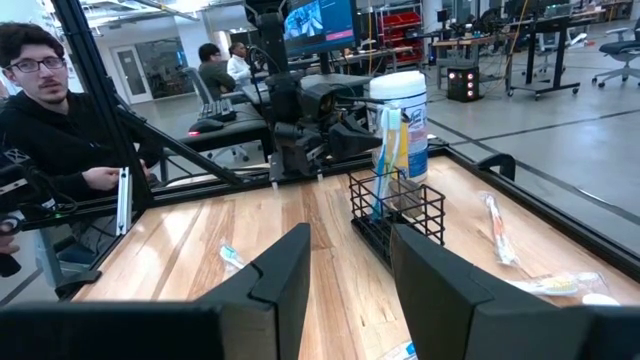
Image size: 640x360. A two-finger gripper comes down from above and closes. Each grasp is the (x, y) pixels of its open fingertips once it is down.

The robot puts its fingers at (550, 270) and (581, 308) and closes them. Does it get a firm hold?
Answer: Yes

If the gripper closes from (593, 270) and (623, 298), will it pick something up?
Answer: No

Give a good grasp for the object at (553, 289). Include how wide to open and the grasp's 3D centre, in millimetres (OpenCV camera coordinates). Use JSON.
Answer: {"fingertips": [[556, 274], [583, 301]], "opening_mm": 43, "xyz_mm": [277, 118, 359]}

